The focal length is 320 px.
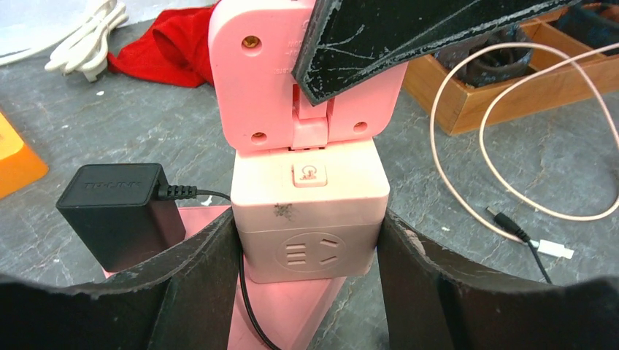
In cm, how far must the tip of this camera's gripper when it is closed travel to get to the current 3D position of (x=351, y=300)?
8.4

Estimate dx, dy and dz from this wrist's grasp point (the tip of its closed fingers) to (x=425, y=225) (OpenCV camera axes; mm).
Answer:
(86, 19, 88)

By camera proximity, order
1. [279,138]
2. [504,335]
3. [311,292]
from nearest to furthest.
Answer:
[504,335] < [279,138] < [311,292]

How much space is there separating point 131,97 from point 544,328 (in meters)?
0.38

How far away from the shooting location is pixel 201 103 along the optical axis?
32.6 cm

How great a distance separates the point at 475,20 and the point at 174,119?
289mm

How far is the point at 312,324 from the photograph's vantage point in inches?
5.55

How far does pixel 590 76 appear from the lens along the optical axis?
0.31 meters

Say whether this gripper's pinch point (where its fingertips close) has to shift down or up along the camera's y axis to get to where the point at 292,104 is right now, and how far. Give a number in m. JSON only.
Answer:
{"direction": "up", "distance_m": 0.043}

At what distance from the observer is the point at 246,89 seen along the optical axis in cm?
10.0

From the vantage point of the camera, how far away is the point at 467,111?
28.1cm

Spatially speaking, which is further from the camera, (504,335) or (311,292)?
(311,292)

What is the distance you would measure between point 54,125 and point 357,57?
0.34m

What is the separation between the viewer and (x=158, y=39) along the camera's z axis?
13.08 inches

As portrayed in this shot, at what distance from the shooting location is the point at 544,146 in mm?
295

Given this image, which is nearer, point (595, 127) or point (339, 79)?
point (339, 79)

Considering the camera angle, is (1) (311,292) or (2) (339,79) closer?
(2) (339,79)

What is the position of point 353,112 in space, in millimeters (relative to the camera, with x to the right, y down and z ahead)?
(14, -23, 114)

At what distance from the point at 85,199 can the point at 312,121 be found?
0.09 metres

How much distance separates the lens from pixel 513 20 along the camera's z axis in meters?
0.08

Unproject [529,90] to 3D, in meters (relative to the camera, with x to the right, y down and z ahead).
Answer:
(0.199, -0.079, 0.290)

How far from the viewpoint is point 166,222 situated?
139 mm

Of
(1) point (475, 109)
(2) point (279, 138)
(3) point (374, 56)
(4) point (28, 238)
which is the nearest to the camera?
(3) point (374, 56)

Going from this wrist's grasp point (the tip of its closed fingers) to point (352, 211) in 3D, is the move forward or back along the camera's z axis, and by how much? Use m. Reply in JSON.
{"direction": "back", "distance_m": 0.033}

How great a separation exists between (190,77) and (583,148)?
1.320 feet

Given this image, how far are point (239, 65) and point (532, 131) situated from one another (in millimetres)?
319

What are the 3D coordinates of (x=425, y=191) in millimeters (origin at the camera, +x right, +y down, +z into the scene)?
(91, 13, 258)
